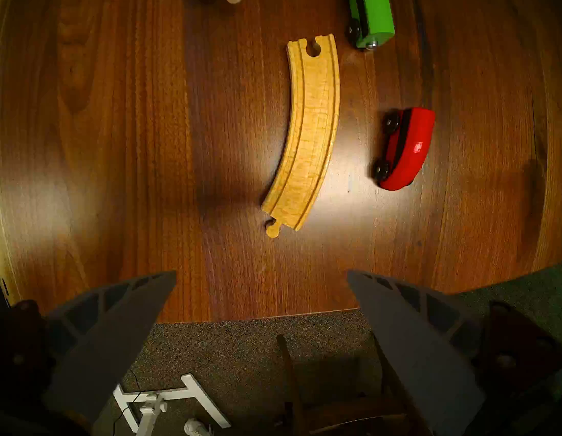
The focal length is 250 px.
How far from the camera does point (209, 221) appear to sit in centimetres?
22.6

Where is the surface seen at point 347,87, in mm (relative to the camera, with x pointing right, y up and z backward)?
(59, 114, -210)

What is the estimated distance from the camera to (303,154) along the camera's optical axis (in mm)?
209

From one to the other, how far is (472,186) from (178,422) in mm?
1805

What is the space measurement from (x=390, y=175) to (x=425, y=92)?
91 mm

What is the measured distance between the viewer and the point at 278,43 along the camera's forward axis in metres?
0.194

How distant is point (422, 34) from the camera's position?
203 millimetres

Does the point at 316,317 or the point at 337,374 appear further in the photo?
the point at 337,374

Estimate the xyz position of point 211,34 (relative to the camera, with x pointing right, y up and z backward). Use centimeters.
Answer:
(-5.7, 15.4, -18.7)

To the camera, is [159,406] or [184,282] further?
[159,406]

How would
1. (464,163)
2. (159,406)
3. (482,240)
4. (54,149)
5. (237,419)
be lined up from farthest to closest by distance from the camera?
(237,419)
(159,406)
(482,240)
(464,163)
(54,149)

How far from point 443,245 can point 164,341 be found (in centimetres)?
128.1

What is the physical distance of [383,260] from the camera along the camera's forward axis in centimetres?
25.5

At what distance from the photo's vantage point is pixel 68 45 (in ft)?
0.558

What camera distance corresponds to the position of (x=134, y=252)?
8.87 inches

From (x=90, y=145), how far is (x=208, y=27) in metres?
0.148

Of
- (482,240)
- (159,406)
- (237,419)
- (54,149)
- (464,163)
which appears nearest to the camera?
(54,149)

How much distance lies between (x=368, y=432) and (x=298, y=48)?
1.089m

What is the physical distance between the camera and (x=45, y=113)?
18.3 cm

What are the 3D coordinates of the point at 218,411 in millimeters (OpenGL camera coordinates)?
(-328, -1072, -1252)

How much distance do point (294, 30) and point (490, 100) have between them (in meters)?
0.214

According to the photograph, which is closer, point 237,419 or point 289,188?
point 289,188

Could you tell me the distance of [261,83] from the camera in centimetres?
20.1
